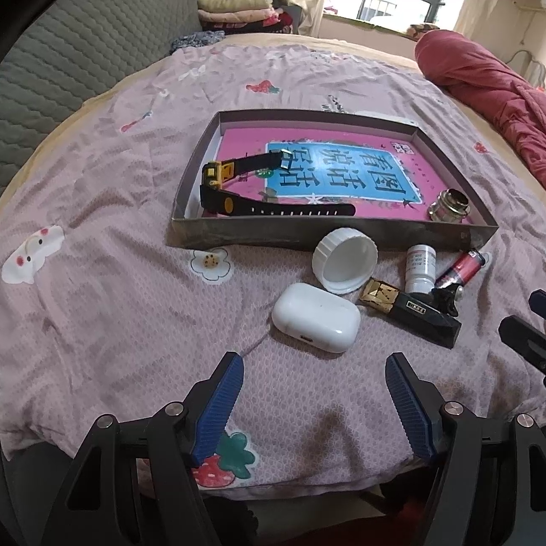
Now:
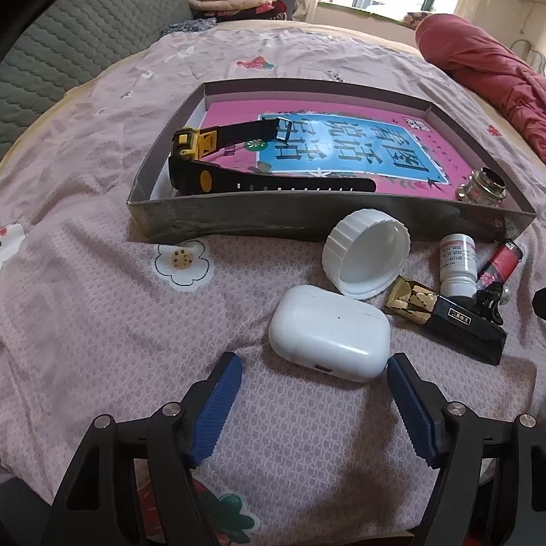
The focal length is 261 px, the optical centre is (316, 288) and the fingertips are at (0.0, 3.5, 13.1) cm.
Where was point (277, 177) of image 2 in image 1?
[280, 204]
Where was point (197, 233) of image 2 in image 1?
[222, 243]
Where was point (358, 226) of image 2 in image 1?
[336, 240]
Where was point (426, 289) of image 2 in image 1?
[391, 287]
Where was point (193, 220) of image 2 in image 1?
[219, 234]
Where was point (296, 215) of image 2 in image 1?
[293, 233]
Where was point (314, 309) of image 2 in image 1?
[304, 300]
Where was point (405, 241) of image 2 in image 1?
[373, 251]
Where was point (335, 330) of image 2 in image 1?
[318, 315]
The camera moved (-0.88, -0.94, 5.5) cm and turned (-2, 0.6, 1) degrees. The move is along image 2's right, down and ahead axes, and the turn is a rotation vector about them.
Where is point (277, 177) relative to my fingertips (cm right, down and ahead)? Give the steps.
Match in image 1: (280, 204)
Lens distortion: too large to triangulate
Depth ≈ 12.8 cm
Right of the camera ≈ -2.1 cm
Down from the camera ≈ -5.9 cm
From the fingertips = (right, down, depth) - fingertips = (-2.1, -5.9, 12.8) - (0.0, 3.5, 13.1) = (-2.1, -9.4, -0.3) cm
If I closed now, would that point be between the fingertips? no
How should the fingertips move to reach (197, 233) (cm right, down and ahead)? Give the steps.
Match in image 1: (222, 243)
Lens distortion: too large to triangulate
Depth ≈ 13.2 cm
Right of the camera ≈ -6.6 cm
Down from the camera ≈ -3.1 cm
From the fingertips = (right, down, depth) - fingertips = (-6.6, -3.1, 13.2) - (0.0, 3.5, 13.1) = (-6.6, -6.6, 0.1) cm
If I closed now, would that point be between the fingertips? no
